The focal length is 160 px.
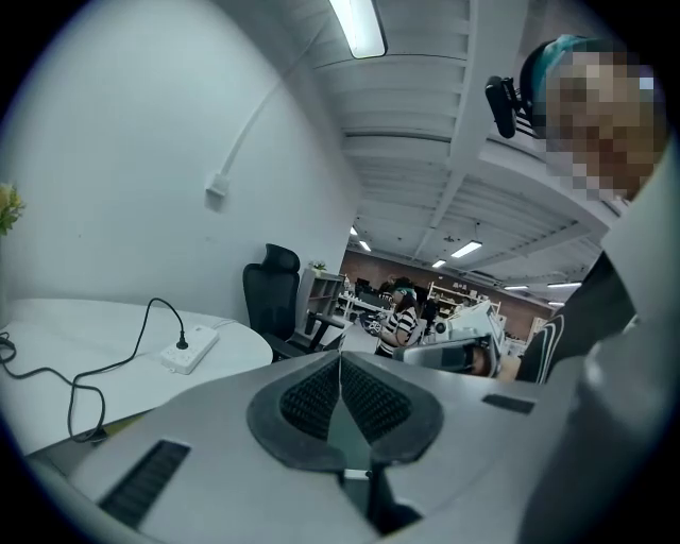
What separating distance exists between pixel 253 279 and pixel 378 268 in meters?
4.137

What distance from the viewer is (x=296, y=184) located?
1142 mm

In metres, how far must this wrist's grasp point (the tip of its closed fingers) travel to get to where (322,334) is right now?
1.196

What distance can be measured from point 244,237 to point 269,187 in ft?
1.193

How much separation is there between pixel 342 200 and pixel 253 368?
1.958 metres

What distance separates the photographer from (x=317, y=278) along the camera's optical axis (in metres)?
1.605

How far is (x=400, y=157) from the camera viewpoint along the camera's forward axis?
1.360 meters

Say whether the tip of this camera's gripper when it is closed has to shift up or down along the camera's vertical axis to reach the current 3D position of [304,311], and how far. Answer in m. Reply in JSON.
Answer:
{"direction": "down", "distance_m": 0.339}

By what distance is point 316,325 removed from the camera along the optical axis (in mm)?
1571

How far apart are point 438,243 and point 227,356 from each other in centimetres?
443.0

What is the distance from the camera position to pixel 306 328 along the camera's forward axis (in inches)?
59.21

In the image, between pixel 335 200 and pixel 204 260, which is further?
pixel 335 200

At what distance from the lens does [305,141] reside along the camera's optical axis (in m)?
1.050

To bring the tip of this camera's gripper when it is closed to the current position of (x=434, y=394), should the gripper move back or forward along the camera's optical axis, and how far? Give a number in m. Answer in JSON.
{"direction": "back", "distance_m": 0.063}

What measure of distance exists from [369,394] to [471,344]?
0.515 ft

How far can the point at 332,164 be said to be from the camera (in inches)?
58.17

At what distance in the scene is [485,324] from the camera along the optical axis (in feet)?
0.528

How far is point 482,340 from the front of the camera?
14.9 centimetres

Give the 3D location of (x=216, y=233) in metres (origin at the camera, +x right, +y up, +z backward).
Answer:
(-0.649, 0.205, -0.706)

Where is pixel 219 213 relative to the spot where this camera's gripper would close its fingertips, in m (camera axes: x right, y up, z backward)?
(-0.632, 0.361, -0.578)

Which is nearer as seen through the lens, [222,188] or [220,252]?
[222,188]

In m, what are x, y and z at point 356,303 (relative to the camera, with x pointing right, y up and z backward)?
(0.419, -0.800, -4.056)

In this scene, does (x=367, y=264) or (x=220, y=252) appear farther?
(x=367, y=264)

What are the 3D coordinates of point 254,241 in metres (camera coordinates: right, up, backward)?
(-0.553, 0.198, -0.954)

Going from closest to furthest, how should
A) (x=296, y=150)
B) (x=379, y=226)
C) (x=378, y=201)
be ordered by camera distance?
(x=296, y=150), (x=378, y=201), (x=379, y=226)

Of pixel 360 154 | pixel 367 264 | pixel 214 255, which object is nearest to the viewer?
pixel 214 255

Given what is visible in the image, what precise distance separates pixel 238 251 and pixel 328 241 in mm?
1178
